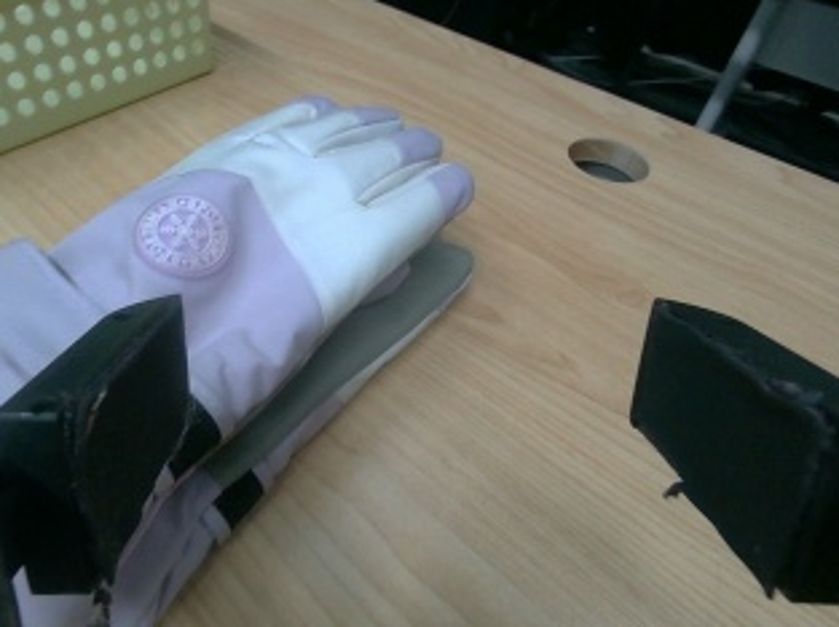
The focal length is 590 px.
(1) Does the round embossed badge span less than 49 millimeters in width?
A: Yes B: No
Solution: A: Yes
(2) which direction does the glove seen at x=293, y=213 have to move sideways to be centered in the pic?
A: left B: right
Solution: B: right
